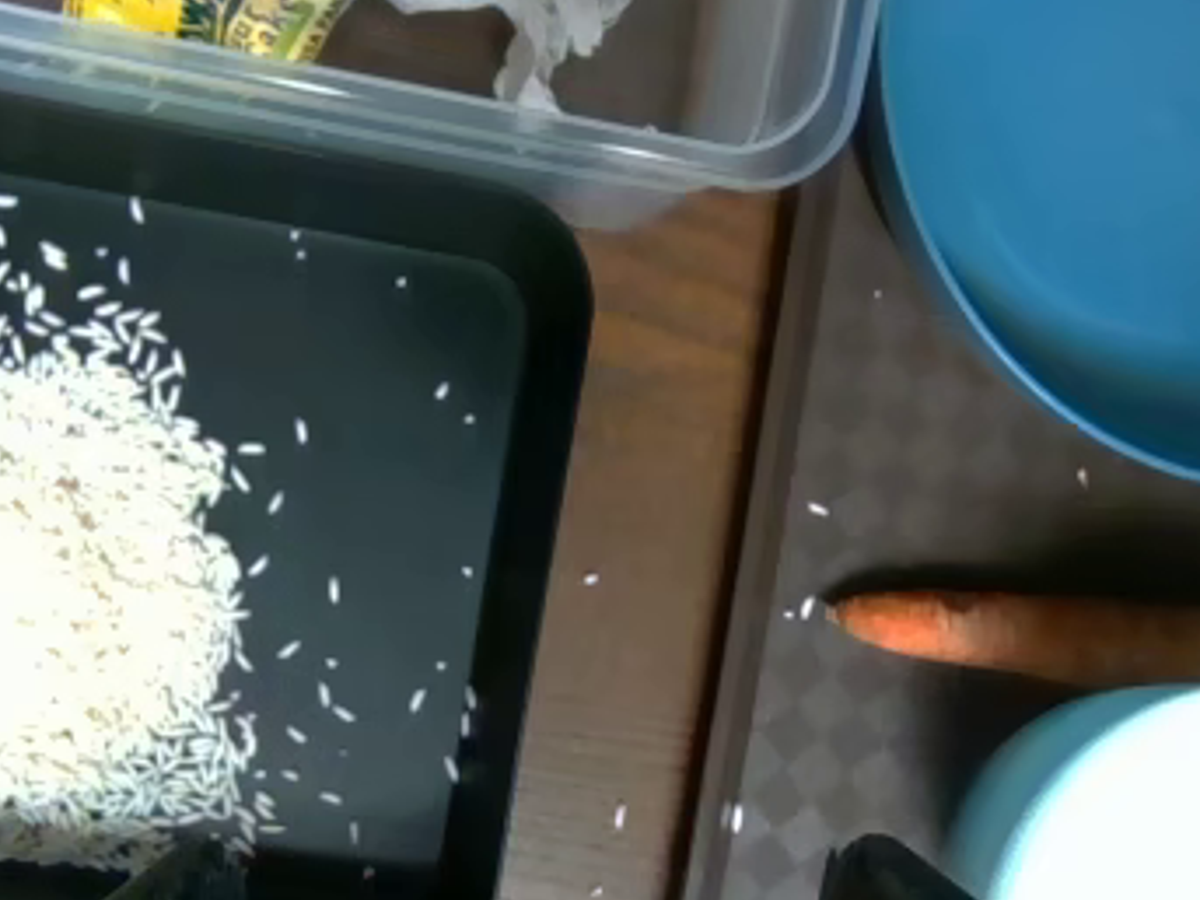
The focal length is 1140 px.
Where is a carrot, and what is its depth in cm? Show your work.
Location: (1065, 639)
Opposite edges: (1072, 686), (1078, 598)
Size in the image = √((1078 - 1072)² + (686 - 598)²) = 88 px
Actual size ≈ 2.3 cm
Depth = focal length · actual size / size in the image = 1140 · 2.3 / 88 = 29.8 cm
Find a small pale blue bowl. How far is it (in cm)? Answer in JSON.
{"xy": [1191, 814], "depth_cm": 27.4}
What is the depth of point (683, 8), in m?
0.29
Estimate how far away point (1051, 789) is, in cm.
26.8
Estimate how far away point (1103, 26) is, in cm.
30.6
